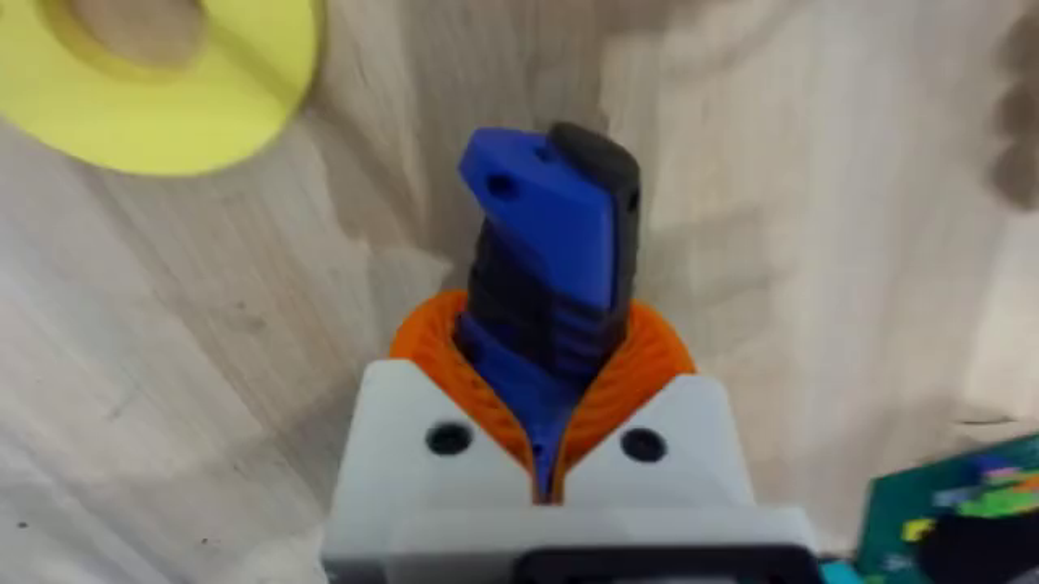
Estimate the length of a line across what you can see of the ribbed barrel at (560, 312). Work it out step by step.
True size ~ 4.7 cm
Endpoints: (463, 310), (629, 315)
Apparent size = sqrt((629 - 463)**2 + (315 - 310)**2) = 166 px
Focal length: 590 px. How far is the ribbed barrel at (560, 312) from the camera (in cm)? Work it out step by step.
Depth = focal length * true size / apparent size = 590 * 4.7 / 166 = 16.7 cm
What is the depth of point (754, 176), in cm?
22.3
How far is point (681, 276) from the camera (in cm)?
24.3
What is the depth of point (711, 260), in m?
0.24
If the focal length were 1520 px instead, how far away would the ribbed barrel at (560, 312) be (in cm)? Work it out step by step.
Depth = focal length * true size / apparent size = 1520 * 4.7 / 166 = 43.0 cm
